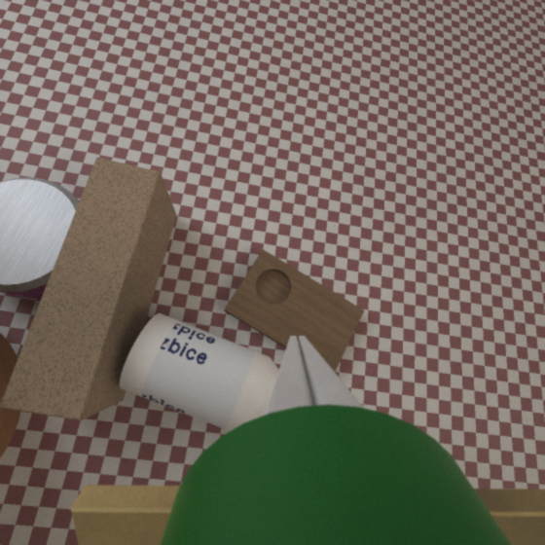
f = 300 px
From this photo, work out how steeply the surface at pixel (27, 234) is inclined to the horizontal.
~0°.

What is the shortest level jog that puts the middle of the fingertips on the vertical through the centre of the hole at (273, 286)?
~51 mm.

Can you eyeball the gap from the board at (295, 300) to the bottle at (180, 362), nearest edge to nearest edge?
~17 mm.

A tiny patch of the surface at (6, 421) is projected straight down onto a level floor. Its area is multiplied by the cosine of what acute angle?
~87°.

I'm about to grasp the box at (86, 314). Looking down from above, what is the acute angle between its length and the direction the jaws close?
~80°.

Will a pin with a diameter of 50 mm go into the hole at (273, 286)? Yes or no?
No.

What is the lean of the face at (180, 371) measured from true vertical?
~88°.

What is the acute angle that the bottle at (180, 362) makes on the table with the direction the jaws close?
~21°.

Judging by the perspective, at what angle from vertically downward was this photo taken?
~16°.

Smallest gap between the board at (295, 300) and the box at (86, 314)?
~58 mm.

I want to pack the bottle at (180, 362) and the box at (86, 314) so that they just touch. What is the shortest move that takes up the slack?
~5 mm.

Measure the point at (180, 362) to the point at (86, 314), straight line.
~59 mm.

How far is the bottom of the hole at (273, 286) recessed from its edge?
~6 mm.

